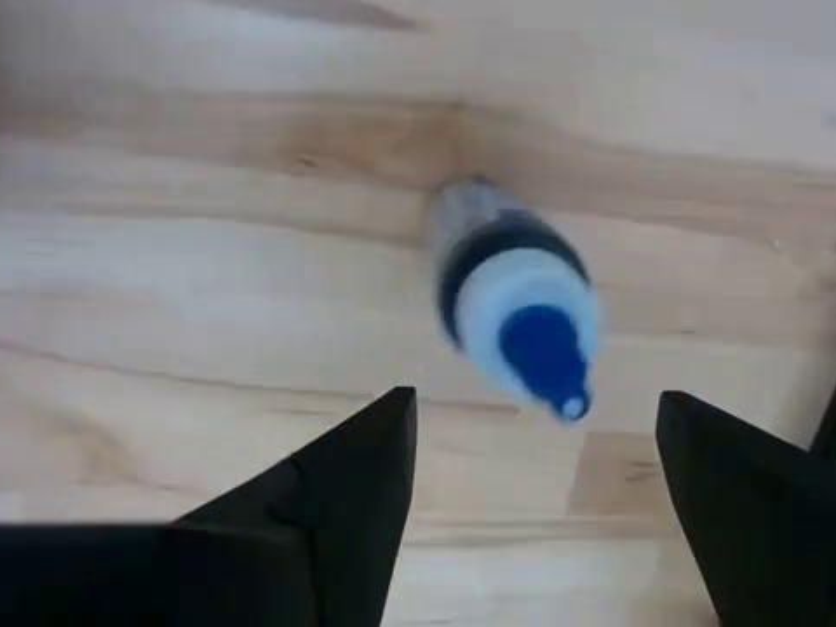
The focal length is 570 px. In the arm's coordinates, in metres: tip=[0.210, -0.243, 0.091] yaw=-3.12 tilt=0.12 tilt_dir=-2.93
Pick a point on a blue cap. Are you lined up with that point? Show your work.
Blue cap: pixel (519, 319)
Where the gripper would land: (481, 271)
Offset right in the picture ≈ -0.004 m
Offset up in the picture ≈ 0.017 m, ignoring height (the point only appears below the landing spot because of the viewpoint)
Picture right, in the arm's axes = (cos(yaw), sin(yaw)) = (cos(-3.12), sin(-3.12)) = (-1.000, -0.022)
Picture up, in the arm's axes = (-sin(yaw), cos(yaw)) = (0.022, -1.000)
Move = offset right × picture right + offset up × picture up = -0.004 × (-1.000, -0.022) + 0.017 × (0.022, -1.000) = (0.004, -0.017) m
Goal = tip + move = (0.210, -0.243) + (0.004, -0.017) = (0.214, -0.260) m
Length of the move = √(0.004² + (-0.017)²) = 0.017 m
Lined up (within 0.02 m)? 0.017 < 0.02, so yes
